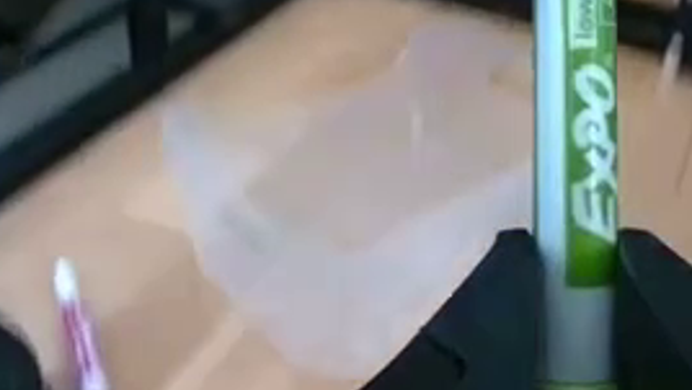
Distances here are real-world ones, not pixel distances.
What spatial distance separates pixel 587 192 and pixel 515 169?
16.14 inches

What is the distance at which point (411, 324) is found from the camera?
1.326 ft

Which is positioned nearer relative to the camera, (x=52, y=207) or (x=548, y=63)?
(x=548, y=63)

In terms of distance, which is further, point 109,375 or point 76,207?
point 76,207

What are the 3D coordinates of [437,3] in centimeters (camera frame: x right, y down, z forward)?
(7.8, -16.1, 69.5)

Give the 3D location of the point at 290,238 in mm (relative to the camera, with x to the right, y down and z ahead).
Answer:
(-27, 22, 455)

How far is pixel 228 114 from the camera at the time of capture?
551 mm

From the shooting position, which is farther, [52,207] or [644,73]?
[644,73]

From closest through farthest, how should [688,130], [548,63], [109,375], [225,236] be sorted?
[548,63] < [109,375] < [225,236] < [688,130]

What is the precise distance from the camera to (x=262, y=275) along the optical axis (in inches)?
17.07

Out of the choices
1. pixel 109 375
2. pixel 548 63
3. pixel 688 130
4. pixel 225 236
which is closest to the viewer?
pixel 548 63

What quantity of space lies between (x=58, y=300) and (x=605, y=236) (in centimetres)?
36.3

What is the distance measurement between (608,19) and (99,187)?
423 mm

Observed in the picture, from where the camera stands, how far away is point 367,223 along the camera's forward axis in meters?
0.464

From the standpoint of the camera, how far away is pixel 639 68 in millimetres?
619

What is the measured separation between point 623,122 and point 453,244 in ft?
0.606

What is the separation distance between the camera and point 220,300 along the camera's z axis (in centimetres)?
42.0

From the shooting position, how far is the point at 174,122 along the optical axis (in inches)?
21.42

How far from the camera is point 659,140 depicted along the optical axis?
538 millimetres

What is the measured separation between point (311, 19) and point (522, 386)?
61.9 centimetres

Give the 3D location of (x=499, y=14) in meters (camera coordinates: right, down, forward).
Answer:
(0.128, -0.150, 0.680)

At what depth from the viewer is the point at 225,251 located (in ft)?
1.471

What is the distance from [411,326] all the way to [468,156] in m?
0.144
